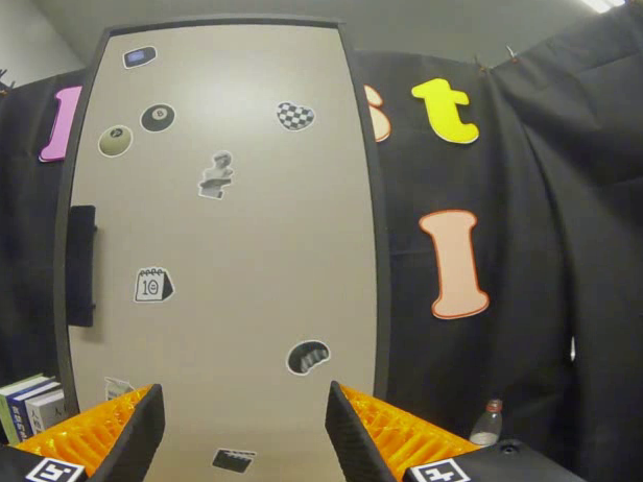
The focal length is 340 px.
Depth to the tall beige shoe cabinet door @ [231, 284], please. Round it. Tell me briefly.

Estimated at 35 cm.

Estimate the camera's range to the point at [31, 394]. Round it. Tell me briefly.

About 39 cm.

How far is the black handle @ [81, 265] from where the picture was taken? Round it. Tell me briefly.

About 31 cm.

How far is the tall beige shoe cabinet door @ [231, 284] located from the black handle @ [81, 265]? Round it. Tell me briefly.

About 17 cm.

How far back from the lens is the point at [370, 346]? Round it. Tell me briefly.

37 cm.

